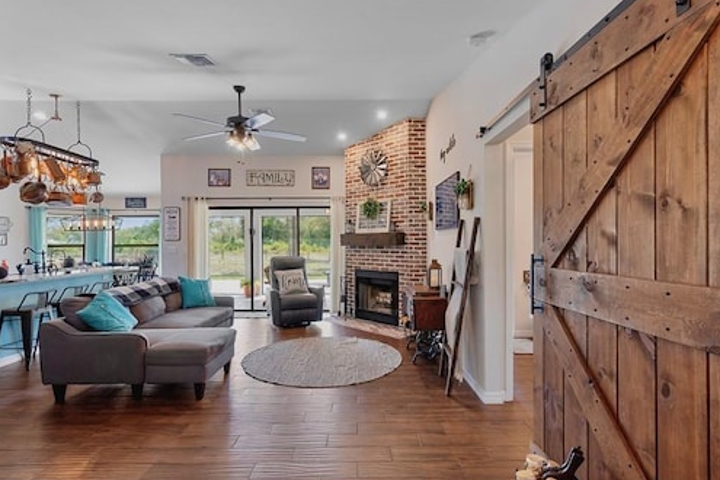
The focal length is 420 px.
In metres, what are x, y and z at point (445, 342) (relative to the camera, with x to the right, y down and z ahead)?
(0.83, 1.00, 4.05)

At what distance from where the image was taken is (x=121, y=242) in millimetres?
10593

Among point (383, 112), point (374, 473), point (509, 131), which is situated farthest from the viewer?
point (383, 112)

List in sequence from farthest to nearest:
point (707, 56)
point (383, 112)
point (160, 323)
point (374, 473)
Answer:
point (383, 112) → point (160, 323) → point (374, 473) → point (707, 56)

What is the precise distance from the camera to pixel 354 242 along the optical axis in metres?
6.71

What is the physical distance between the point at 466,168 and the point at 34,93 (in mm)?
4306

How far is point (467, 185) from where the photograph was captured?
11.8 ft

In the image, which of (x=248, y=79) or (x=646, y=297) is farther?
(x=248, y=79)

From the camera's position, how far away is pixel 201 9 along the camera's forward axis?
8.53 feet

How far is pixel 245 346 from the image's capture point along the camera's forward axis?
5127 millimetres

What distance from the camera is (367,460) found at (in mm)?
2416

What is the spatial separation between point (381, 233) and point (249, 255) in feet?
9.94

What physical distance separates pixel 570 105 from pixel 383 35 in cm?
159

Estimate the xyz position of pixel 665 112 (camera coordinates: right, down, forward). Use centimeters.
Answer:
(99, -41, 136)

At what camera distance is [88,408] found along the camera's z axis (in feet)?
10.5

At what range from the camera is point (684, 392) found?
1286mm

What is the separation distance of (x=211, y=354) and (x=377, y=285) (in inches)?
137

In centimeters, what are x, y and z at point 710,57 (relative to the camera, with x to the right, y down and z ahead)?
(100, -52, 121)

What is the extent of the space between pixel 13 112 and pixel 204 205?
2.93 metres

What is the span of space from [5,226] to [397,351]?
27.3 feet

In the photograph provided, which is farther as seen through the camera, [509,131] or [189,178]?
[189,178]

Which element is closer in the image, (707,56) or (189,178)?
(707,56)

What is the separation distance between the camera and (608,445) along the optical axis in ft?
5.22
